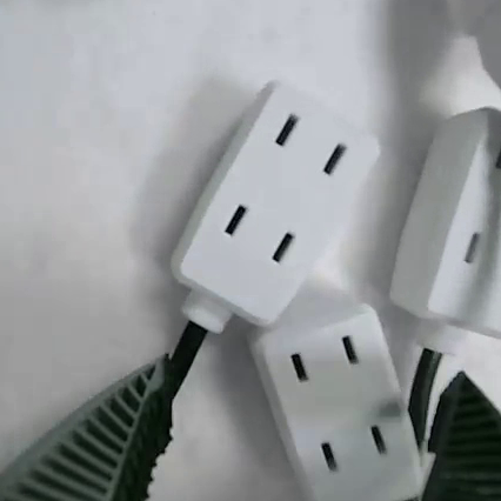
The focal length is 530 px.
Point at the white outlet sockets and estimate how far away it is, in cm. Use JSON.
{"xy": [279, 202], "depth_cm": 11.3}
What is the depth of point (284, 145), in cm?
11.1
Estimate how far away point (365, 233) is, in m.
0.132
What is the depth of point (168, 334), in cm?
12.7
